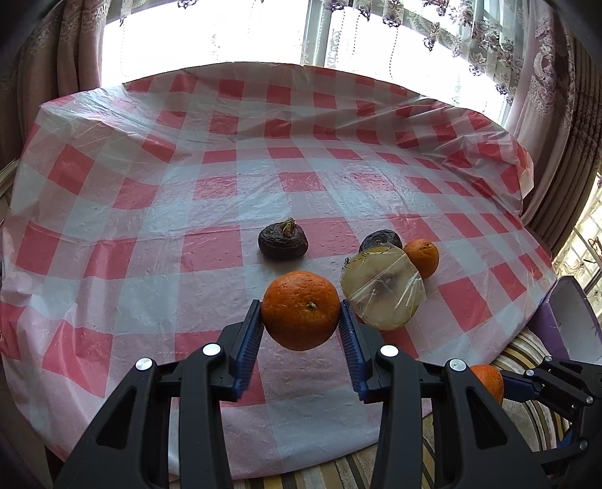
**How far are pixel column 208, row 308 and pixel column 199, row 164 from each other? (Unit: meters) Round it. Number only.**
0.26

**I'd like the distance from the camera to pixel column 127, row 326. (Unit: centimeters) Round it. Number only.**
13

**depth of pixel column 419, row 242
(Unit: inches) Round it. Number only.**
7

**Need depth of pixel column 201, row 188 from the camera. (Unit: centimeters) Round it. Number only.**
27

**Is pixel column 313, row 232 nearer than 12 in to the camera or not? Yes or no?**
yes

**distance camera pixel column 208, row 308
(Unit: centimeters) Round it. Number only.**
16

